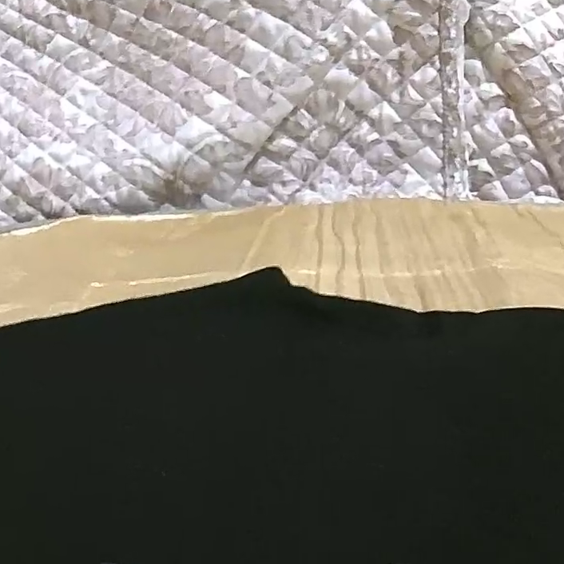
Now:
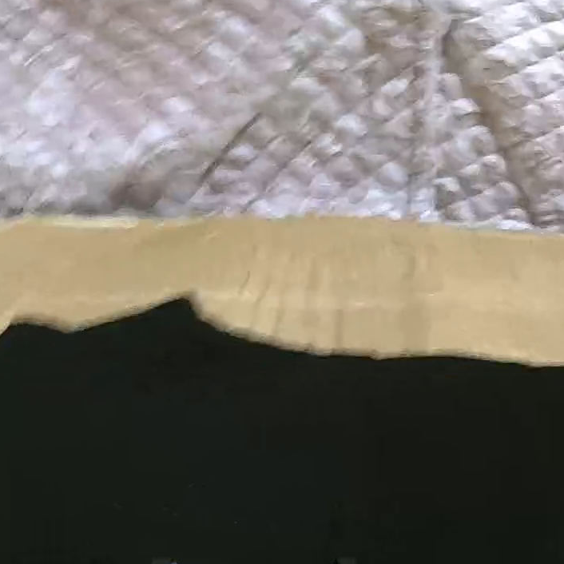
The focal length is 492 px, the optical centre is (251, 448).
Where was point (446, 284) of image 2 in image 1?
[507, 252]
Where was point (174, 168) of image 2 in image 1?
[217, 162]
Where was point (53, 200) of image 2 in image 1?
[95, 201]
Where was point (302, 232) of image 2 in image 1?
[358, 213]
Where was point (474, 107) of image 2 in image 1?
[498, 90]
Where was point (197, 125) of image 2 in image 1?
[238, 118]
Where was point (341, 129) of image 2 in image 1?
[378, 117]
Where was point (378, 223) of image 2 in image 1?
[424, 202]
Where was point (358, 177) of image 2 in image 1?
[397, 163]
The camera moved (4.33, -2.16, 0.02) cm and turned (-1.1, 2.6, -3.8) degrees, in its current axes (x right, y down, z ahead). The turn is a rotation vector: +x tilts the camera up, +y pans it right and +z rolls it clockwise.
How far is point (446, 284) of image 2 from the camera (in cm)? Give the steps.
Match in image 1: (507, 252)
Lens distortion: too large to triangulate
Depth by eye ≈ 28.9 cm
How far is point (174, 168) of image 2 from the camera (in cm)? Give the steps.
Match in image 1: (217, 162)
Lens distortion: too large to triangulate
Depth by eye ≈ 43.8 cm
